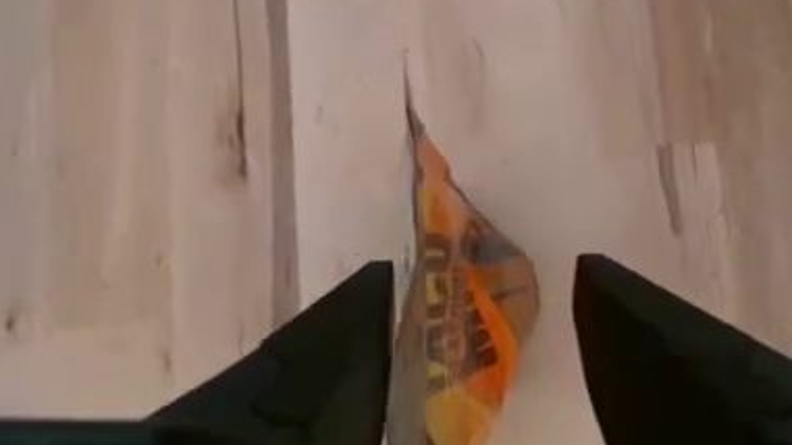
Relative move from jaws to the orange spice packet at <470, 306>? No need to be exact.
0 cm to the left, 3 cm down and 4 cm forward to reach the orange spice packet at <470, 306>.
